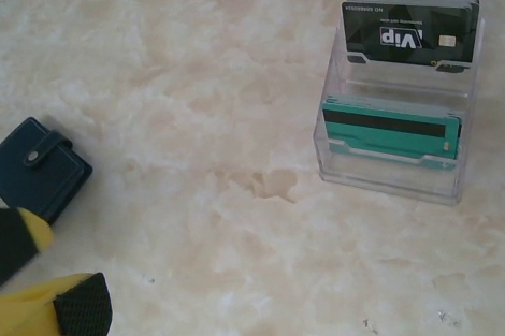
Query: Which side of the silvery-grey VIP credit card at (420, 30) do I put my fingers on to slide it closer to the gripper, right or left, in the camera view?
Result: right
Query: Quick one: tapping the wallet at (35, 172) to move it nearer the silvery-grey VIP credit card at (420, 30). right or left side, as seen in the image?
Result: left
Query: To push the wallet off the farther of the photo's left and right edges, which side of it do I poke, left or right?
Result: left
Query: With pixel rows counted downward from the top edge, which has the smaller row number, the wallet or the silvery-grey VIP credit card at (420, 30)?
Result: the silvery-grey VIP credit card
